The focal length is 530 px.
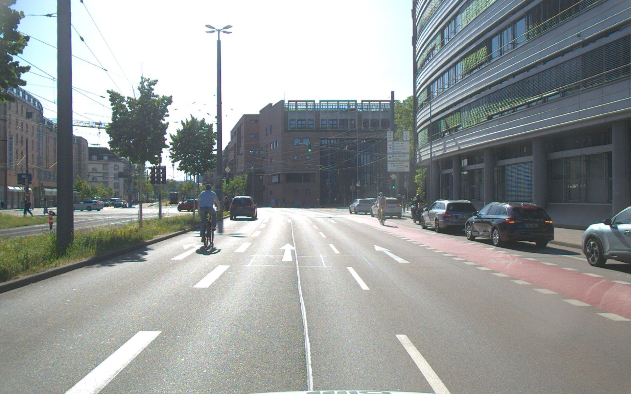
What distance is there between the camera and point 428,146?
172ft

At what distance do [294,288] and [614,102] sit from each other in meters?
17.7

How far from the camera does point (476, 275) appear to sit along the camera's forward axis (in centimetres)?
1088

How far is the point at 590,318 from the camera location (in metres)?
6.98

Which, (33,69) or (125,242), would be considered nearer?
(33,69)

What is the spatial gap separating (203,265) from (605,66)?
18444mm

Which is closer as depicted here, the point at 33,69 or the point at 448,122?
the point at 33,69

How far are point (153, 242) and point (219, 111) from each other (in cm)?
2649

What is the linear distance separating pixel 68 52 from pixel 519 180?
25.2m

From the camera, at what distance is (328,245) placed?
1718 cm

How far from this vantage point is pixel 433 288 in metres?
9.18

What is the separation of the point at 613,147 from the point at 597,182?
2846 millimetres

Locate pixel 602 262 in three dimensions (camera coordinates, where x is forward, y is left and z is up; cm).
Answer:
(1271, -676, -157)

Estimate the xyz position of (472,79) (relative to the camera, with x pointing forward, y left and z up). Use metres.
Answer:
(34.06, -9.77, 7.00)

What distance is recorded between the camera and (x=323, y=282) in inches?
385

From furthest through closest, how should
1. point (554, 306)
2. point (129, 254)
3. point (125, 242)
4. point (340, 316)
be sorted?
1. point (125, 242)
2. point (129, 254)
3. point (554, 306)
4. point (340, 316)

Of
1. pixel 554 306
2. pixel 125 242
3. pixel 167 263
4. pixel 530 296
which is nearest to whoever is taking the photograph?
pixel 554 306

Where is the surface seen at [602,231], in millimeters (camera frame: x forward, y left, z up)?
(12700, -6756, -867)

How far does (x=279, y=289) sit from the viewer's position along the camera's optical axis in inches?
352

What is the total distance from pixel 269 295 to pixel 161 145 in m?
13.1

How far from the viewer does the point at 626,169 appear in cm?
2144

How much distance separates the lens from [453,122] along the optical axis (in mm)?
38130

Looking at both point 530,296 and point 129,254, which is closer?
point 530,296
